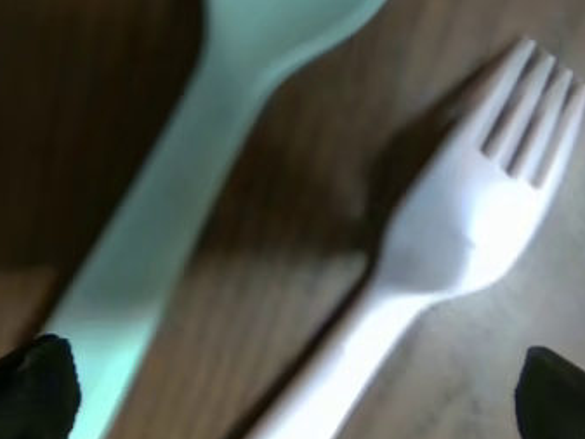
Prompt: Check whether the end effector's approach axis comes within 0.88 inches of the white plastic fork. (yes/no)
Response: No

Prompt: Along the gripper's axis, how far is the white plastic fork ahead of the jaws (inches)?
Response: 1.3 inches

